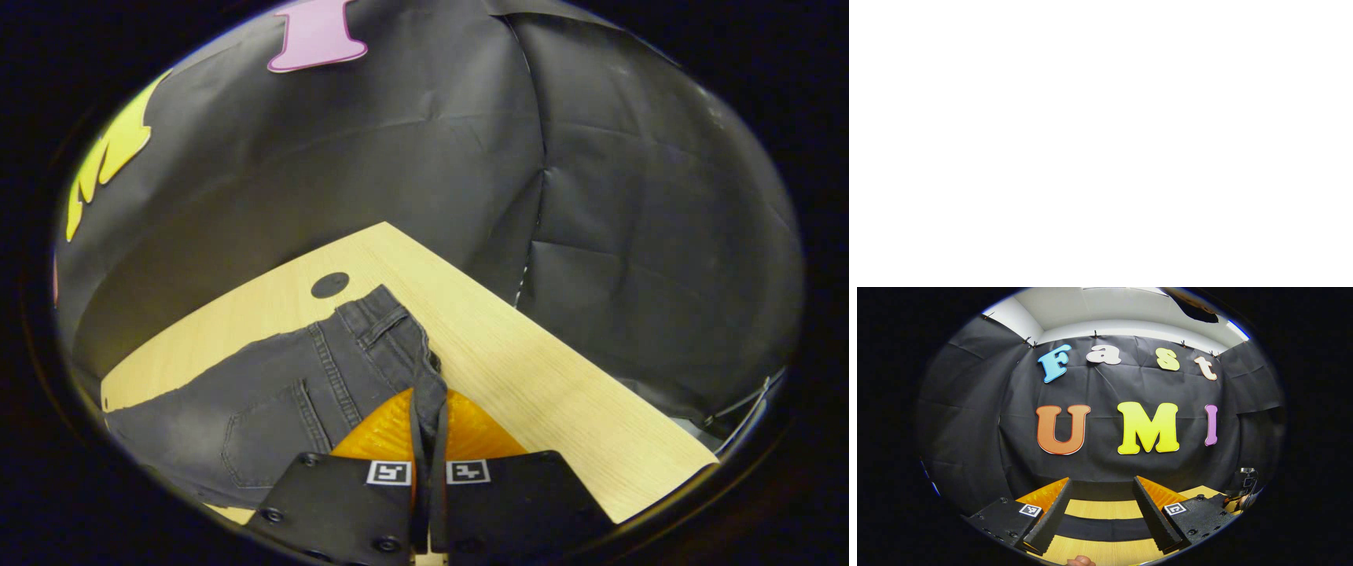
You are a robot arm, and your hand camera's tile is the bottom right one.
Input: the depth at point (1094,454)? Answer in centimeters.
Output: 60.6 centimeters or so.
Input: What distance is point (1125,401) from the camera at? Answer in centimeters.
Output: Its depth is about 63.8 centimeters.
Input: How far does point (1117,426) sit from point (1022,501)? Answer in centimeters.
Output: Close to 57.9 centimeters.
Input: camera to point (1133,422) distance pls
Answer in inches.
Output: Around 24.5 inches.
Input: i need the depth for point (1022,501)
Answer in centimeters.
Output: It's about 7.0 centimeters away.
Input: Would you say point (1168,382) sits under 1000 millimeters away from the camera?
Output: yes
